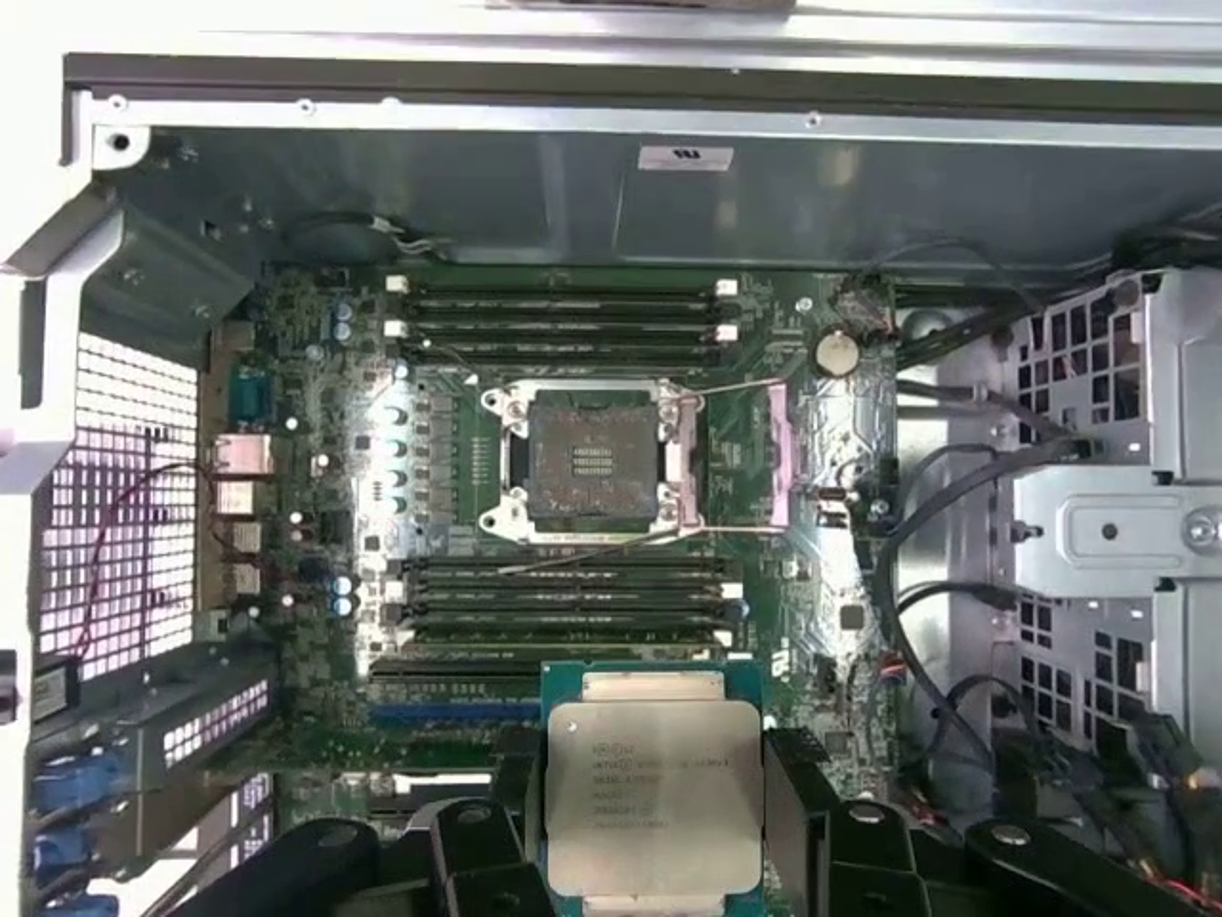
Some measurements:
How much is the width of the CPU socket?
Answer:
0.087 m
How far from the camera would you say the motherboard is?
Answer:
0.350 m
